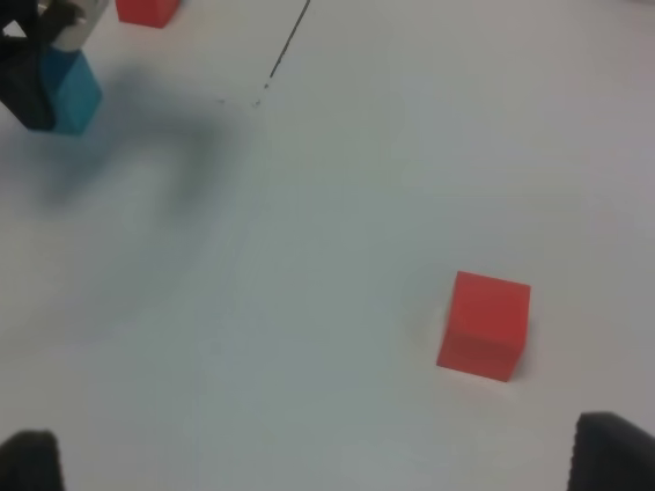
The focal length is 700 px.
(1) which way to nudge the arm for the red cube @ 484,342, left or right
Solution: Right.
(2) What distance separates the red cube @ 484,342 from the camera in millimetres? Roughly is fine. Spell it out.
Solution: Three hundred seventy-three millimetres.
